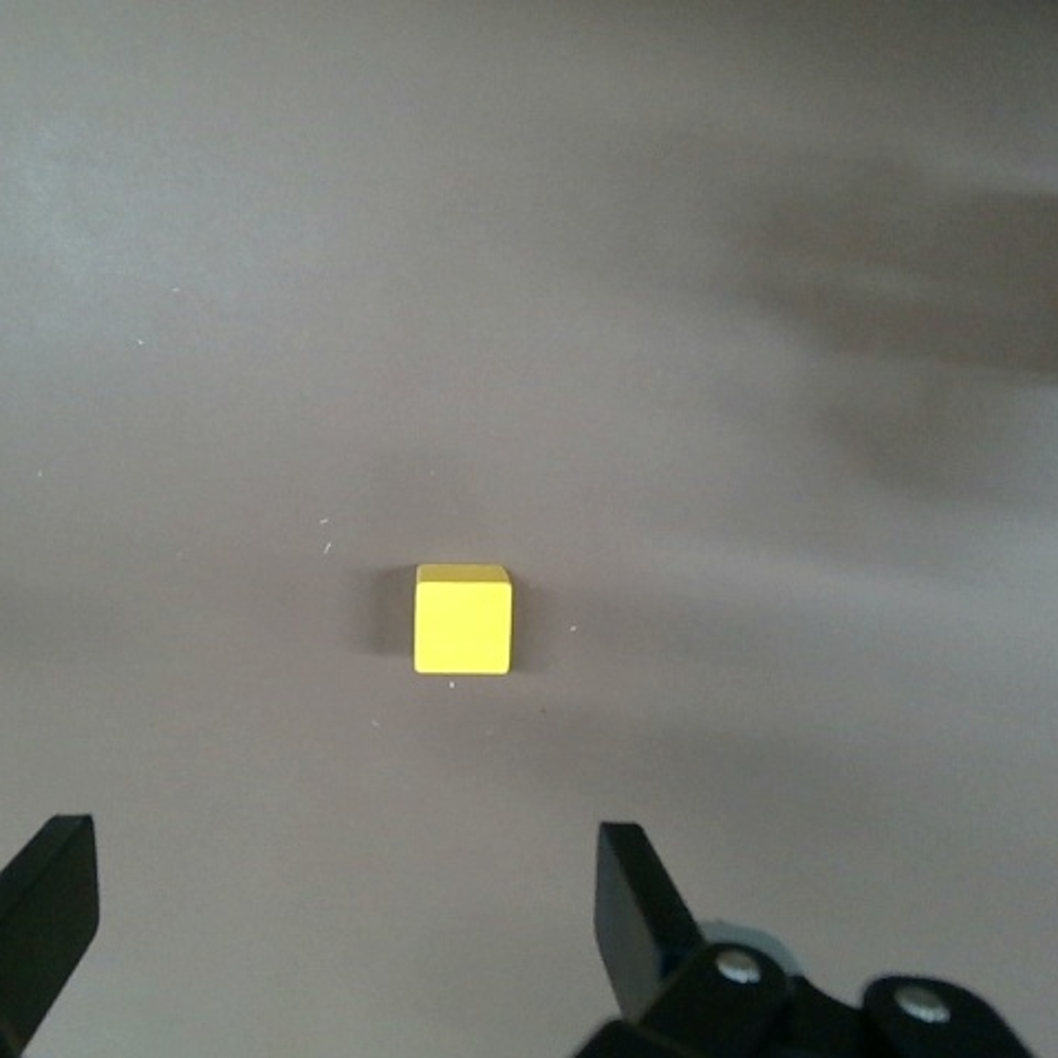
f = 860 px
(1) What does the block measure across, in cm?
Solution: roughly 4.9 cm
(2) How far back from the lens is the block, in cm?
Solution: roughly 44.3 cm
